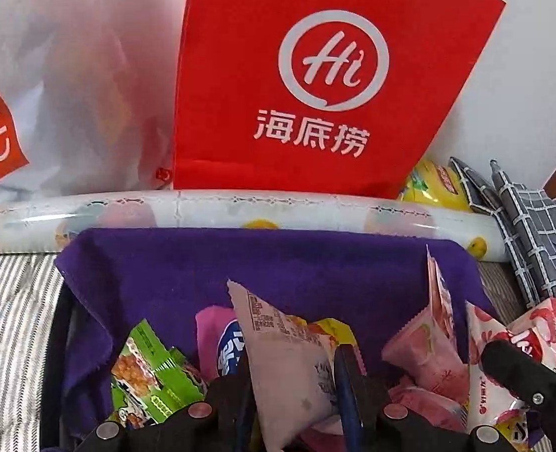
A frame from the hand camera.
### How far is the green packet at (153, 374) from me, looking through this camera (centimetres)?
10.2 cm.

### How far is the printed roll at (213, 220) from me, looking through this camera (centimetres)?
21.7 cm.

### How far is the red paper bag at (323, 64) from me, looking through this camera (centimetres)?
20.9 cm.

